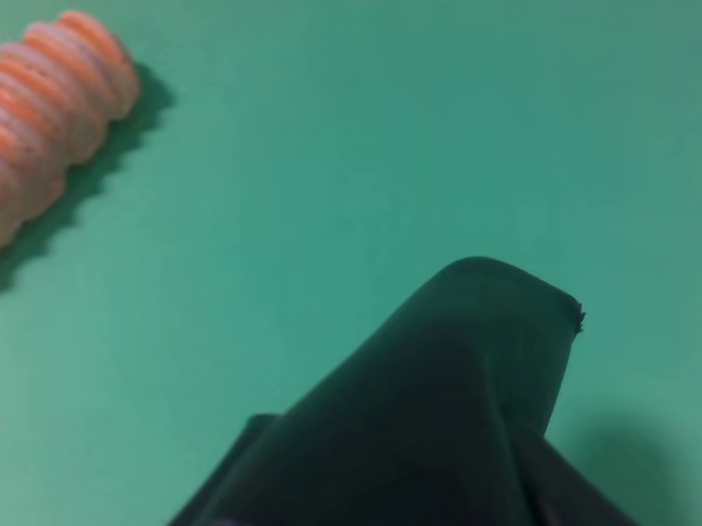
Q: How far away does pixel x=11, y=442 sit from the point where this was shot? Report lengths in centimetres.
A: Its depth is about 28.2 cm.
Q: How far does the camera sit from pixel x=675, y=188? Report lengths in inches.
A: About 13.4 in from the camera.
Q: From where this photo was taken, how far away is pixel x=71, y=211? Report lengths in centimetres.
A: I'd say 33.8 cm.
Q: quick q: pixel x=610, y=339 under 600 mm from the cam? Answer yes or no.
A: Yes.
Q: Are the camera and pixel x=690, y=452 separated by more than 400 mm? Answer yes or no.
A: No.
